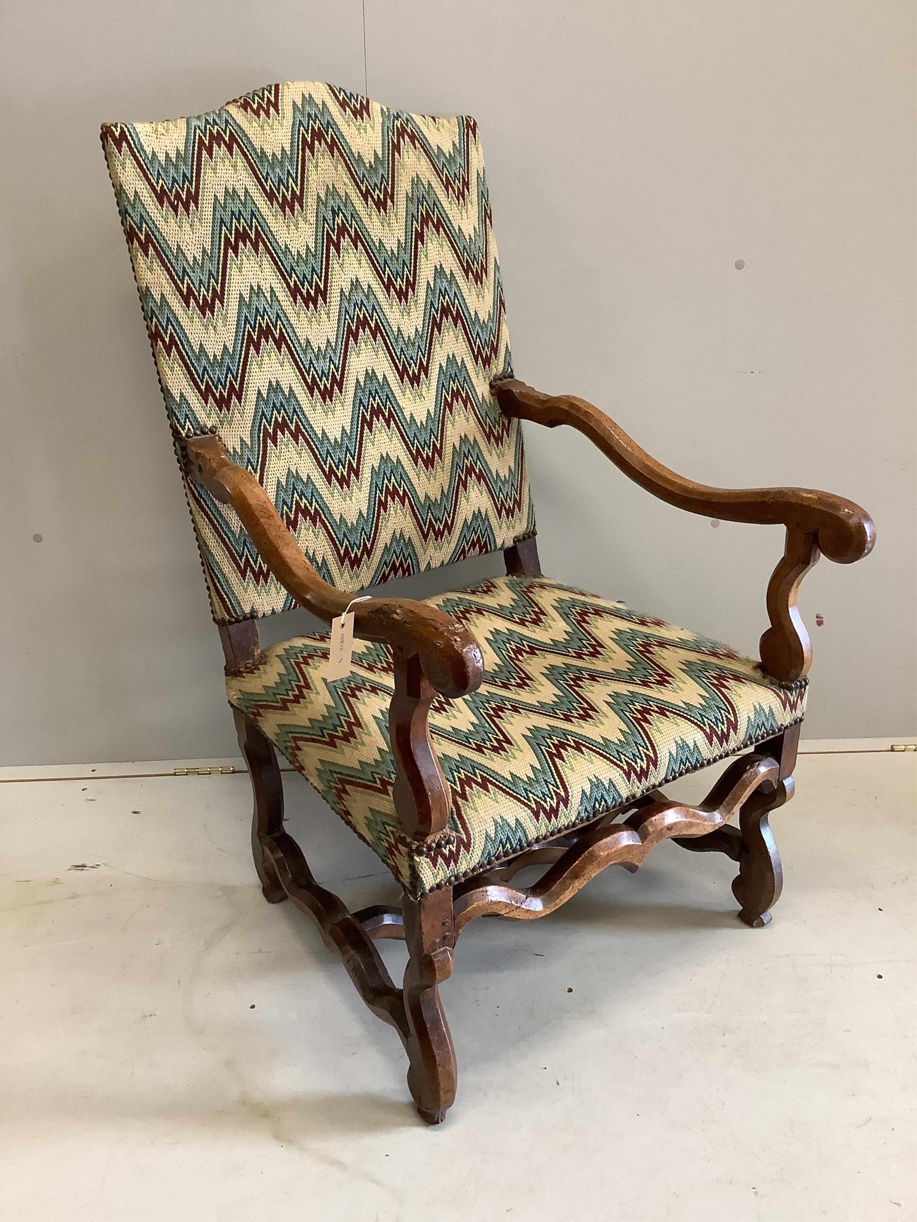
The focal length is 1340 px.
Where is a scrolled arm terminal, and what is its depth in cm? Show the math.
Pixel: (755, 506)
Endpoints: (505, 378), (854, 561)
Apparent size = sqrt((854 - 505)**2 + (561 - 378)**2) = 394 px
True size ~ 56.2 cm
Distance from the camera = focal length * true size / apparent size = 1340 * 56.2 / 394 = 191.1 cm
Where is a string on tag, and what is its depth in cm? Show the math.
Pixel: (342, 642)
Endpoints: (333, 678), (353, 599)
Apparent size = sqrt((353 - 333)**2 + (678 - 599)**2) = 81 px
True size ~ 9.7 cm
Distance from the camera = focal length * true size / apparent size = 1340 * 9.7 / 81 = 160.5 cm
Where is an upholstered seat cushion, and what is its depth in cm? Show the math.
Pixel: (520, 723)
Endpoints: (280, 748), (804, 689)
Apparent size = sqrt((804 - 280)**2 + (748 - 689)**2) = 527 px
True size ~ 71.4 cm
Distance from the camera = focal length * true size / apparent size = 1340 * 71.4 / 527 = 181.5 cm
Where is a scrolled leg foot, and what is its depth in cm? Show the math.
Pixel: (429, 1004)
Endpoints: (429, 895), (432, 1122)
Apparent size = sqrt((432 - 429)**2 + (1122 - 895)**2) = 227 px
True size ~ 29.4 cm
Distance from the camera = focal length * true size / apparent size = 1340 * 29.4 / 227 = 173.6 cm
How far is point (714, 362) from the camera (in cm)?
237.9
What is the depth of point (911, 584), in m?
2.540
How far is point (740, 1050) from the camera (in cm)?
189.6
